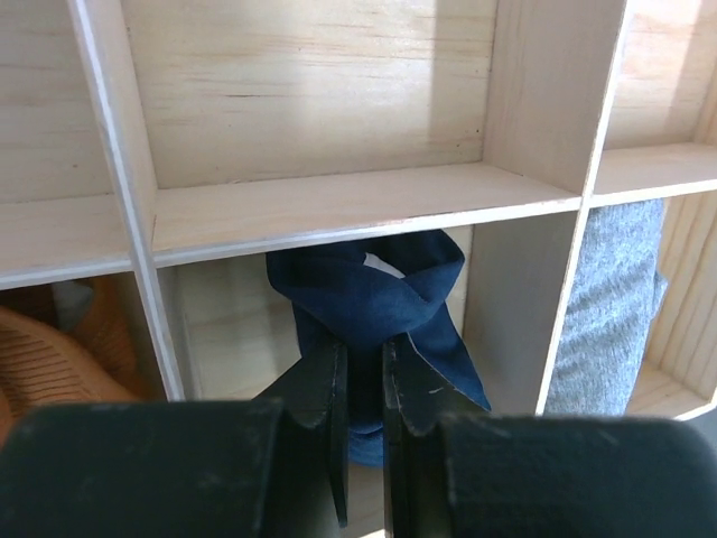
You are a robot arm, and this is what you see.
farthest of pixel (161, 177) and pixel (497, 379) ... pixel (497, 379)
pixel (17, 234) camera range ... 90 mm
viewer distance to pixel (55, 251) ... 81 mm
